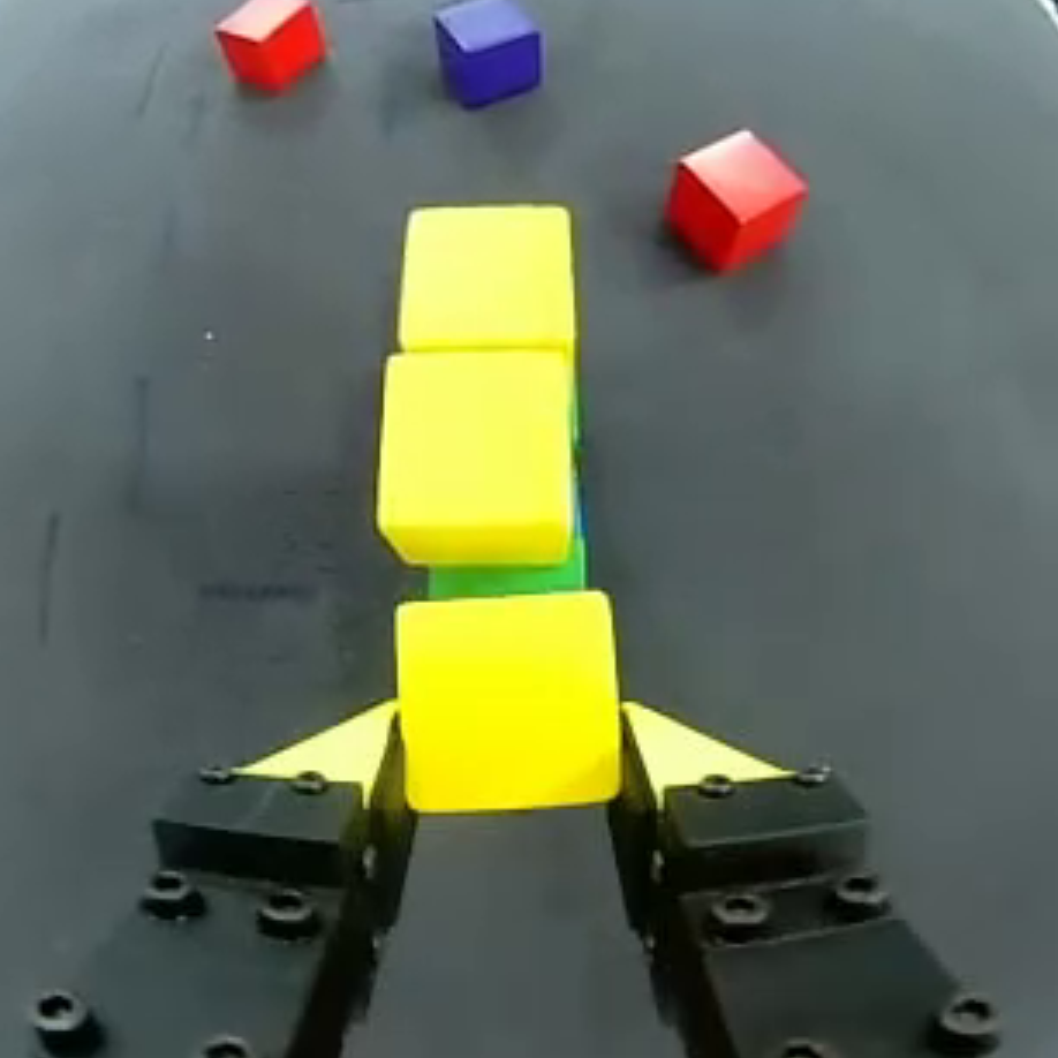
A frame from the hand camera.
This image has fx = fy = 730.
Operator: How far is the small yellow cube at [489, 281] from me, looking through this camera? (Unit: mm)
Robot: about 130 mm
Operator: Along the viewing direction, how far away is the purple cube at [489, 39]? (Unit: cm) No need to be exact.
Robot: about 24 cm
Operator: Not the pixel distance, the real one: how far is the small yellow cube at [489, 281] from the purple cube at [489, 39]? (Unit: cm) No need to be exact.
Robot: about 16 cm
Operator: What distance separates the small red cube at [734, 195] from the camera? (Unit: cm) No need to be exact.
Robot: about 21 cm
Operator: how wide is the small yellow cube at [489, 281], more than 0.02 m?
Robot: yes
